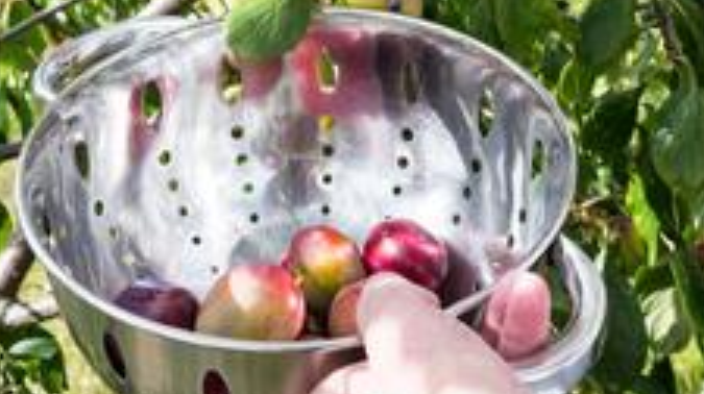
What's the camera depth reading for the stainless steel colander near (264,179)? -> The stainless steel colander near (264,179) is at a depth of 49.8 inches.
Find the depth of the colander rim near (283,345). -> In this image, the depth of the colander rim near (283,345) is roughly 38.3 inches.
